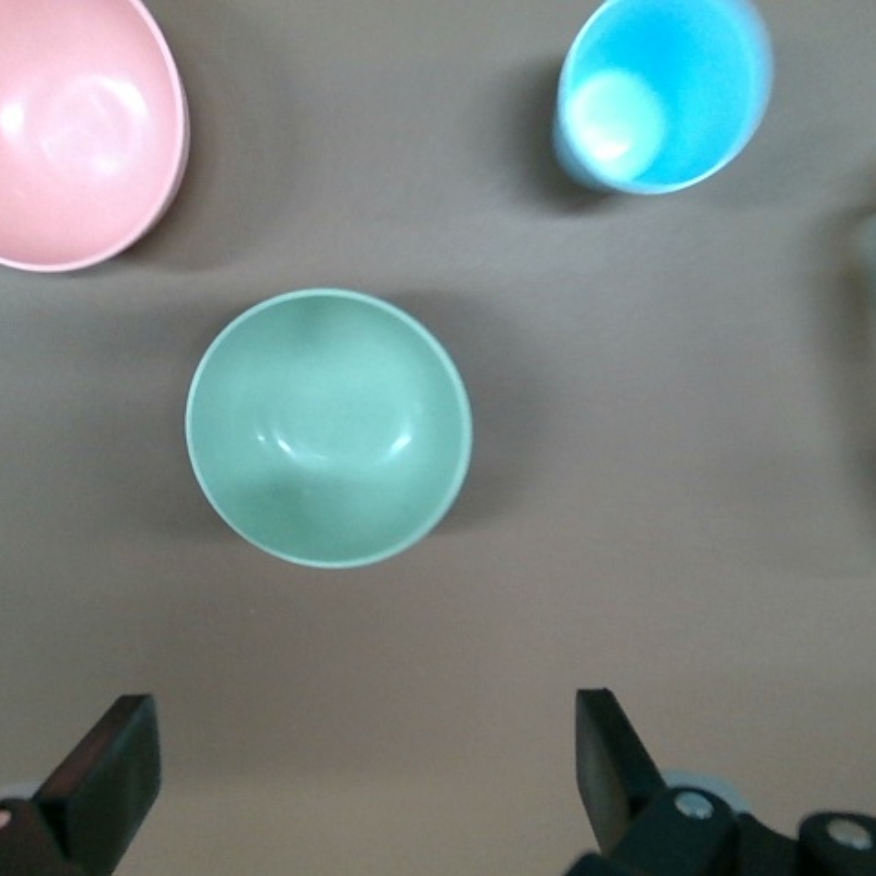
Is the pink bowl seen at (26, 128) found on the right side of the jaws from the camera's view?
No.

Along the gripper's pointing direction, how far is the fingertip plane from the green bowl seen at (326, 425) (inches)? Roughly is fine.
9

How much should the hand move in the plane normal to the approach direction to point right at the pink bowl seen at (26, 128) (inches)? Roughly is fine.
left 7; up 8

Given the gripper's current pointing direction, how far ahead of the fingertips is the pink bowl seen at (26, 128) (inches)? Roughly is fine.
9

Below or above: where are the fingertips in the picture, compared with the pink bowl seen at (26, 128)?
Below.

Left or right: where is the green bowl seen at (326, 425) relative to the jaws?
left

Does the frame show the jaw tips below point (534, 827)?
No.

